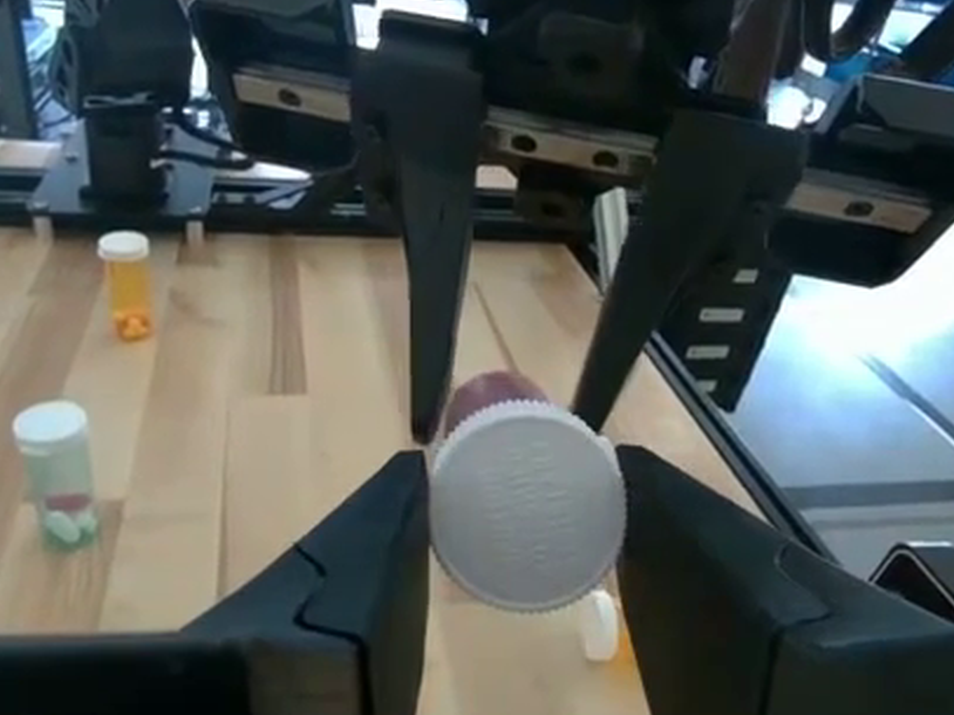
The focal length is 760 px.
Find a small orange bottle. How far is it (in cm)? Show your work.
Position in the image: (120, 244)
Edges: (123, 232), (127, 340)
Span in pixels = sqrt((127 - 123)^2 + (340 - 232)^2) = 108 px
True span: about 6.5 cm
Depth = focal length * true span / span in pixels = 760 * 6.5 / 108 = 45.7 cm
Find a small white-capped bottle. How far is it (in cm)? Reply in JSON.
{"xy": [52, 420], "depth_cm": 30.3}
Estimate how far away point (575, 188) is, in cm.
19.5
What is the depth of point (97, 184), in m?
0.575
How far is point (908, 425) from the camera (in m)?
2.102
